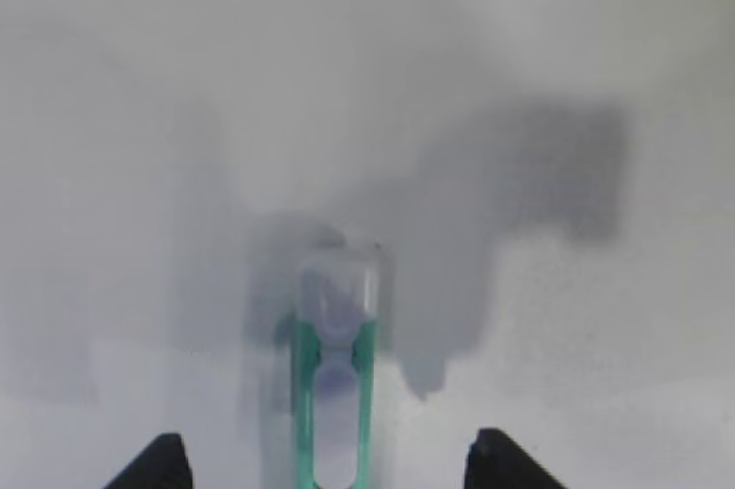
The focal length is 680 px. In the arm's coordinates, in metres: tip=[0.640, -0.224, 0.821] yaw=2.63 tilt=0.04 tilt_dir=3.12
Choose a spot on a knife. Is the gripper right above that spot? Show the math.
Knife: at (332, 460)
Where the gripper would land: (321, 413)
Offset right in the picture ≈ 0.002 m
Offset up in the picture ≈ -0.010 m
Picture right, in the arm's axes = (cos(yaw), sin(yaw)) = (cos(2.63), sin(2.63)) = (-0.872, 0.490)
Picture up, in the arm's axes = (-sin(yaw), cos(yaw)) = (-0.490, -0.872)
Move = offset right × picture right + offset up × picture up = 0.002 × (-0.872, 0.490) + (-0.010) × (-0.490, -0.872) = (0.003, 0.010) m
New position = tip + move = (0.640, -0.224) + (0.003, 0.010) = (0.643, -0.214) m
Distance to move = √(0.003² + 0.010²) = 0.010 m
Lined up (within 0.02 m)? 0.010 < 0.02, so yes
